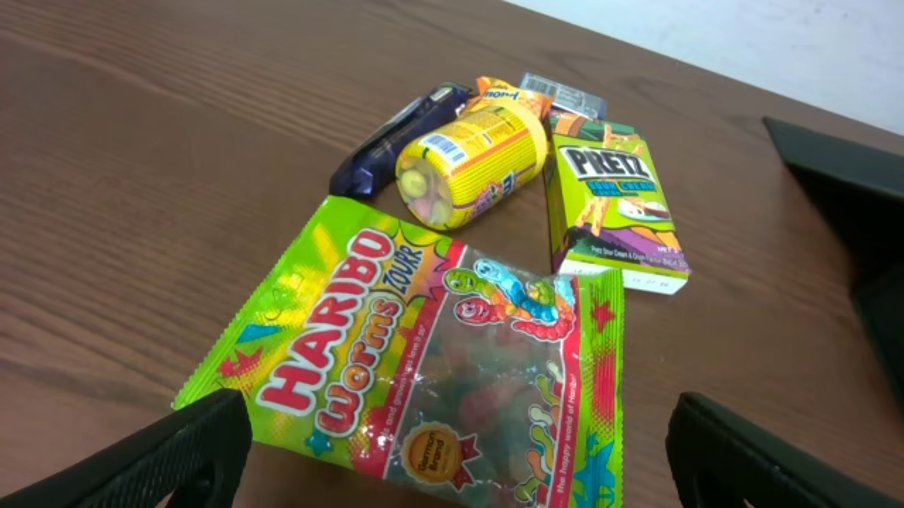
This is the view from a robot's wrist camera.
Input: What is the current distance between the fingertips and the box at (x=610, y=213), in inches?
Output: 9
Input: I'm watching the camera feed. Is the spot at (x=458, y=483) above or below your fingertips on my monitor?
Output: Below
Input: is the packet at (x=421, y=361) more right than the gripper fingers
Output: Nope
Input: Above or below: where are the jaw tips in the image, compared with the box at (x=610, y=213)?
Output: Below
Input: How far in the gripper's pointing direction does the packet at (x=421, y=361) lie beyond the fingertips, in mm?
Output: 95
